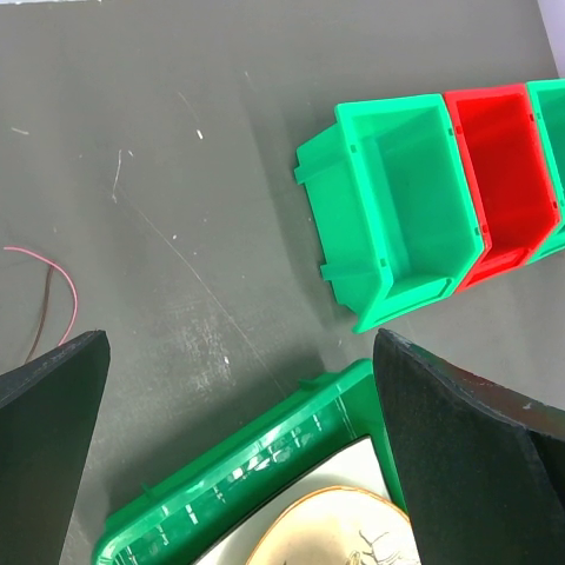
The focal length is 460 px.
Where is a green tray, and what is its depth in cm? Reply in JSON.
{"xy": [384, 179], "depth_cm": 45.7}
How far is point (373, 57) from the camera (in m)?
0.47
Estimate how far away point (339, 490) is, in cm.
35.8
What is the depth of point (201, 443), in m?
0.36
